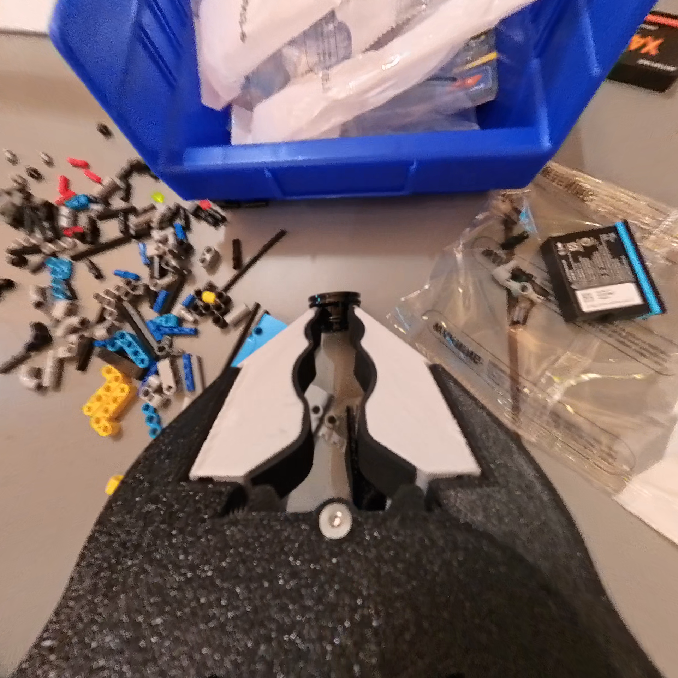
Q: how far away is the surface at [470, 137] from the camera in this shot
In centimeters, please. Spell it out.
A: fourteen centimetres
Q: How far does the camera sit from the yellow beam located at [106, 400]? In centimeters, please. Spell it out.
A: eighteen centimetres
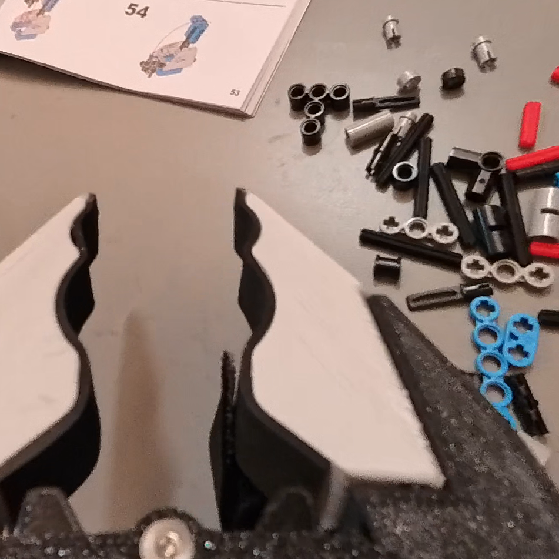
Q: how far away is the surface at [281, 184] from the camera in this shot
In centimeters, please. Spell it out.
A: nineteen centimetres
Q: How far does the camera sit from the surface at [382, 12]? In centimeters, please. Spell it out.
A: twenty centimetres
